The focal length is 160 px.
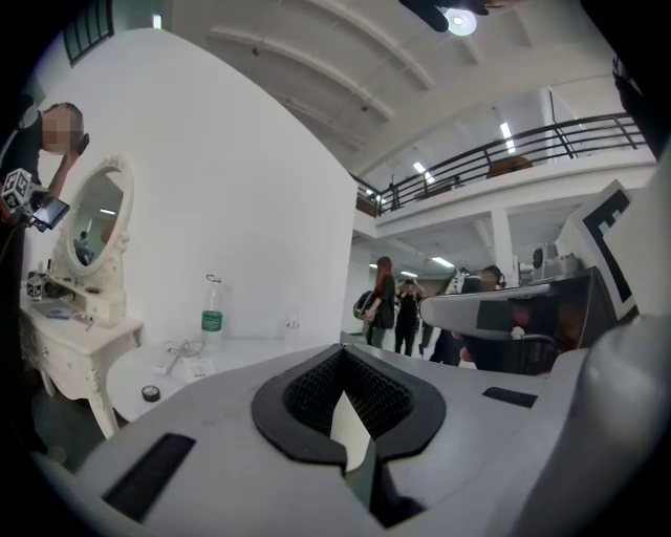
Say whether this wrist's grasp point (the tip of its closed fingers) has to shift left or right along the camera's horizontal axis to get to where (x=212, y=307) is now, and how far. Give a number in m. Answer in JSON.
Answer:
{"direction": "left", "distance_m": 0.556}

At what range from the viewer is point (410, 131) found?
2.519 m

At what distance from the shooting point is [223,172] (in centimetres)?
65.9

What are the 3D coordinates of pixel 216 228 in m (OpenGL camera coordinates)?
(-0.598, 0.203, -0.657)

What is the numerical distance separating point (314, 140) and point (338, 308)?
1.242 m

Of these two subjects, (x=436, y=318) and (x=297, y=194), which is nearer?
(x=436, y=318)

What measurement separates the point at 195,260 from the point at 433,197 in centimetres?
277.9

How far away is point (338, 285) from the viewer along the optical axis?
107.0cm

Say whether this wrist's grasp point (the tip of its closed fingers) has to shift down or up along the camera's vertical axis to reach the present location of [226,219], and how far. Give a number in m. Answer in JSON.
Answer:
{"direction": "up", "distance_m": 0.304}

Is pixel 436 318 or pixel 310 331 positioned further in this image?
pixel 310 331

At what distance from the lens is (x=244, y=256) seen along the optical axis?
0.736m

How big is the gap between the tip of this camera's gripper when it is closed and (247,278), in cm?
78.5

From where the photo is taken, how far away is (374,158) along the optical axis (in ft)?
10.841

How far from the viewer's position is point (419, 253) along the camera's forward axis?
11.924 ft

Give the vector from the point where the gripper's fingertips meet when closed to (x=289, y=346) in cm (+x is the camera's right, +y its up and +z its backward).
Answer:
(-26.7, -36.9, -67.9)

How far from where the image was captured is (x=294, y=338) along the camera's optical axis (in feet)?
2.820

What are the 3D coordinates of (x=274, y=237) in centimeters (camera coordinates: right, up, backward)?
(-34.7, 17.3, -82.2)

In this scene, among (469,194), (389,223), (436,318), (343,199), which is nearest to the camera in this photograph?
(436,318)

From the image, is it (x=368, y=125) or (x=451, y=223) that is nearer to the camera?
(x=451, y=223)

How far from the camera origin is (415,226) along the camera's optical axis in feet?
7.695

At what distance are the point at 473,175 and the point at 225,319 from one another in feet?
11.312

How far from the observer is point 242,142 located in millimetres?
695

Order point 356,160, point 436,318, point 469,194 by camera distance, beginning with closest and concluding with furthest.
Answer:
point 436,318 < point 469,194 < point 356,160

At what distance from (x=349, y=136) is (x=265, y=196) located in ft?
13.022

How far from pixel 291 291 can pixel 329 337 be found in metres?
0.414

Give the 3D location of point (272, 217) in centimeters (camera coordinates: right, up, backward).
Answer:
(-36.3, 28.6, -81.5)

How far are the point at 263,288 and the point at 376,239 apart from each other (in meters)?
2.595
